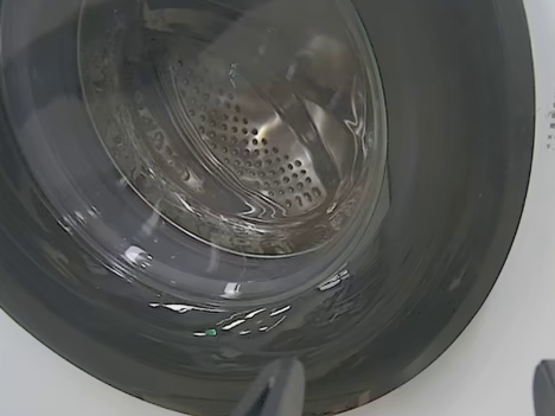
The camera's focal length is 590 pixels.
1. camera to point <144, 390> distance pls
20.3in
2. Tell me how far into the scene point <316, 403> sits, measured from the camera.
17.7in
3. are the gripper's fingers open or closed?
the gripper looks open, with its fingers spread apart.
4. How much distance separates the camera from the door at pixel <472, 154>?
13.4in
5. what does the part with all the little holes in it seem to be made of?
metal
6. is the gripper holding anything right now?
no, it doesn't seem to be holding anything.
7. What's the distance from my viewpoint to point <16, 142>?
19.9in
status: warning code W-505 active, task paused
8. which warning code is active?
it's W-505
